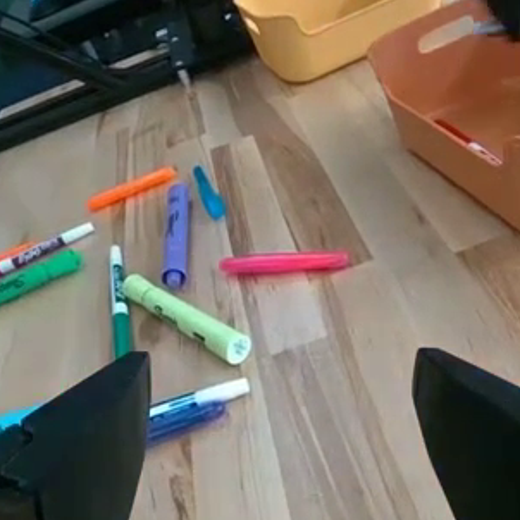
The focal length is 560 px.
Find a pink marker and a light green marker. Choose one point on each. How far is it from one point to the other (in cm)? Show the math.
Pink marker: at (284, 262), depth ≈ 37.0 cm
Light green marker: at (185, 317), depth ≈ 35.2 cm
Gap across the image ≈ 7.3 cm
Depth gap = 37.0 − 35.2 = 1.8 cm
Distance = √(gap across the image² + depth gap²) = √(7.3² + 1.8²) = 7.5 cm
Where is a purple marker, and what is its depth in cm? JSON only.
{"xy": [176, 233], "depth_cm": 42.9}
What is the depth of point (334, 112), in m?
0.52
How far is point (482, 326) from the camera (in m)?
0.29
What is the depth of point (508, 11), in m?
0.32
